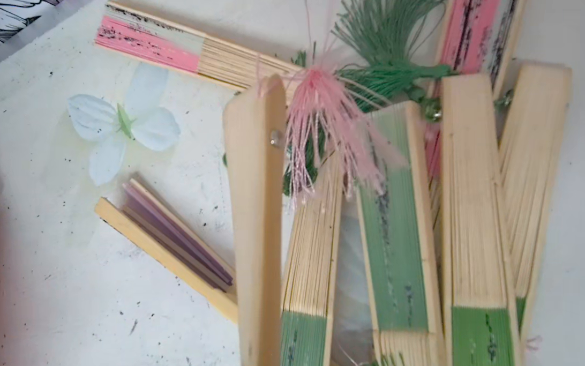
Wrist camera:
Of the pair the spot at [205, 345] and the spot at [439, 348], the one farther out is the spot at [205, 345].
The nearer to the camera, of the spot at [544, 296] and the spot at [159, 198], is the spot at [544, 296].
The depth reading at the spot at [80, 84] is thirty centimetres.
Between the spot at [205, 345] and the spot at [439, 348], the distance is fourteen centimetres.
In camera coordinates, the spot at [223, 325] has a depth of twenty-three centimetres.
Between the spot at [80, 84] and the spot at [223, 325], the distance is twenty-three centimetres.
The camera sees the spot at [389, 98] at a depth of twenty-one centimetres.
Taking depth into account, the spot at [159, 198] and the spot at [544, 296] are twenty-three centimetres apart.
